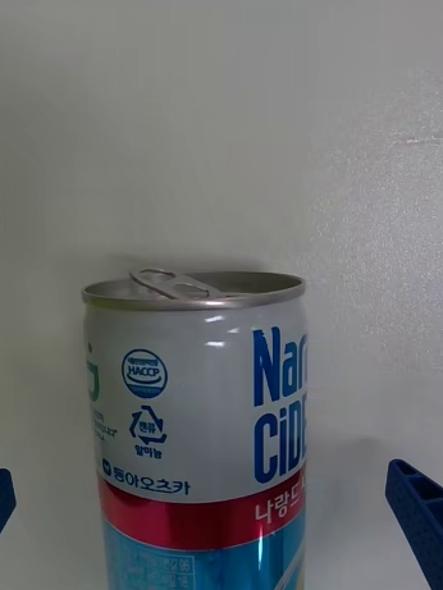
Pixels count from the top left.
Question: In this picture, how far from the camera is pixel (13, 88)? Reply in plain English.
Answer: The distance from the camera to pixel (13, 88) is 5.6 inches.

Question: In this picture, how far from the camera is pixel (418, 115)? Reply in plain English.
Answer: The distance from the camera to pixel (418, 115) is 5.2 inches.

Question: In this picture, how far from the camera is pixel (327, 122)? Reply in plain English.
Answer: The distance from the camera to pixel (327, 122) is 5.3 inches.

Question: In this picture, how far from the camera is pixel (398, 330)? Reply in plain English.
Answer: The distance from the camera to pixel (398, 330) is 5.5 inches.

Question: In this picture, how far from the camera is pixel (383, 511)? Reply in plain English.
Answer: The distance from the camera to pixel (383, 511) is 5.8 inches.

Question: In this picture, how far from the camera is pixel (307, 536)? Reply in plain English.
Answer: The distance from the camera to pixel (307, 536) is 6.0 inches.

